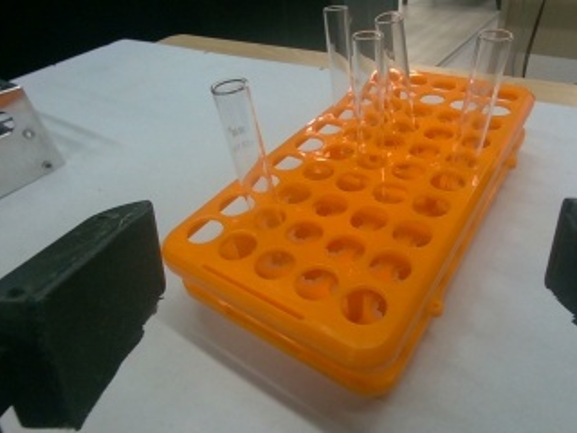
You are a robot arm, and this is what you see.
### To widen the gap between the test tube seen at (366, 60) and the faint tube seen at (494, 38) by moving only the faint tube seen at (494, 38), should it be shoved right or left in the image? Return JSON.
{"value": "right"}

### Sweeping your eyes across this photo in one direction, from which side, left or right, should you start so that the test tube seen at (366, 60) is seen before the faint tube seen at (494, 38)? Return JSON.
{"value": "left"}

